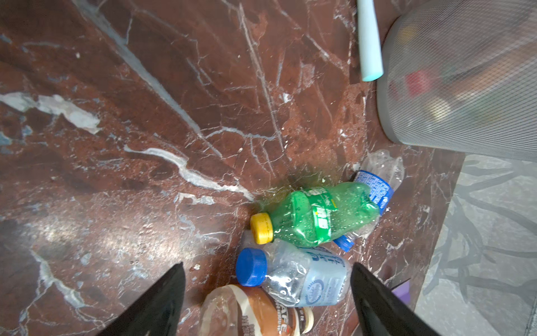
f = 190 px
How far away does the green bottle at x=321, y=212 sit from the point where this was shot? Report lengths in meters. 0.203 m
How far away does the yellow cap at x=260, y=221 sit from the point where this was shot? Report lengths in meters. 0.197 m
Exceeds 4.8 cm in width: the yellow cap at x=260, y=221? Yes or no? No
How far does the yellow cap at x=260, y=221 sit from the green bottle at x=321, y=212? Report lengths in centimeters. 6.7 cm
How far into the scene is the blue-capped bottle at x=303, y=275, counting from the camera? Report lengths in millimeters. 199 mm
